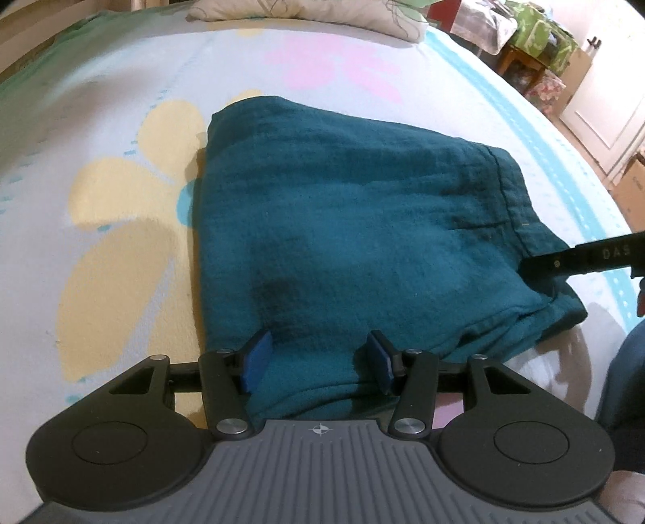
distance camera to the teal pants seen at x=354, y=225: 0.16 metres
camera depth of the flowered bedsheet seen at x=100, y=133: 0.23 metres
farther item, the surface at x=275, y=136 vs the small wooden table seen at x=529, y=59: the small wooden table seen at x=529, y=59
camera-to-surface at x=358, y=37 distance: 0.48 metres
